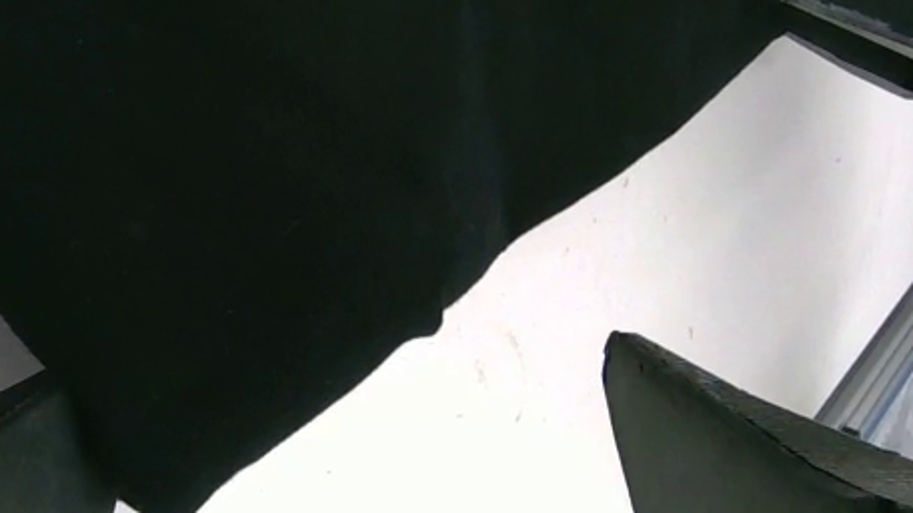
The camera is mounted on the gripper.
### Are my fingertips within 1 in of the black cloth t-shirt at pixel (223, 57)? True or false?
False.

